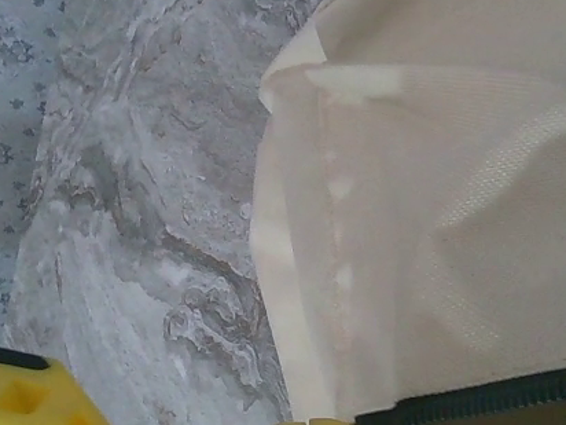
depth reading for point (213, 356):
0.330 m
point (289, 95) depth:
0.200 m
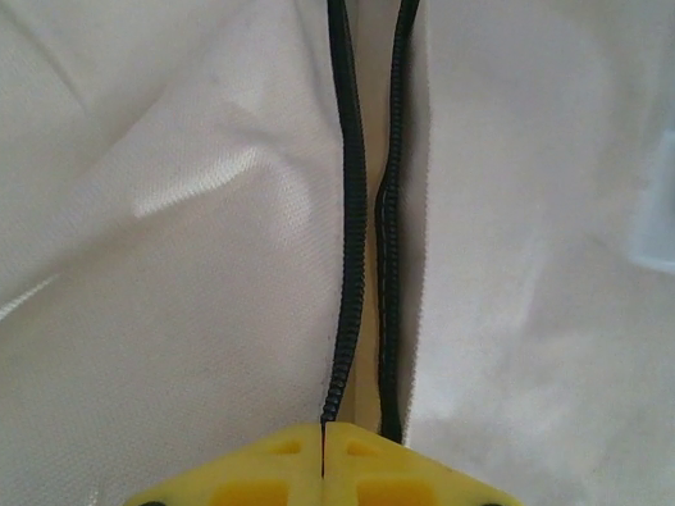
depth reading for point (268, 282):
0.134 m
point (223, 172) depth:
0.131 m
